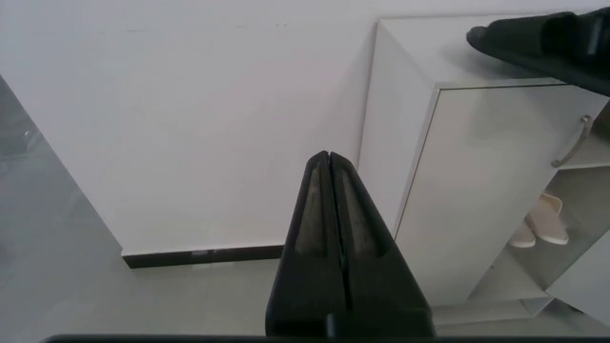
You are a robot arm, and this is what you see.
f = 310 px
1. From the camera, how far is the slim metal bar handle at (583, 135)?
roughly 19.8 inches
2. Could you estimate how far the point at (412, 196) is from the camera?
roughly 23.1 inches
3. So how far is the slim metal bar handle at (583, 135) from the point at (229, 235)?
roughly 38.3 inches
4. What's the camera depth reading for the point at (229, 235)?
roughly 43.1 inches
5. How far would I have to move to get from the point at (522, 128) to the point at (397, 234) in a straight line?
roughly 12.1 inches
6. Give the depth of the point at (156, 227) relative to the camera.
roughly 40.3 inches
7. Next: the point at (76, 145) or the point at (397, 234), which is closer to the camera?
the point at (397, 234)
